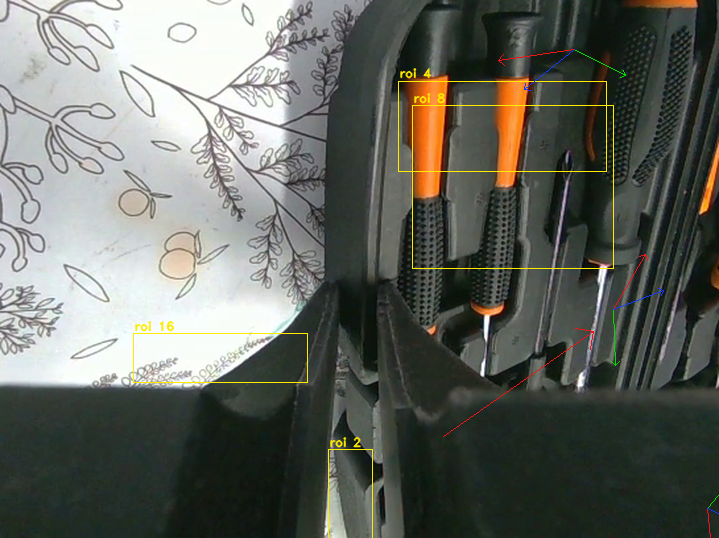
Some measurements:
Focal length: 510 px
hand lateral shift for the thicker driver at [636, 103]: Right by 4 inches
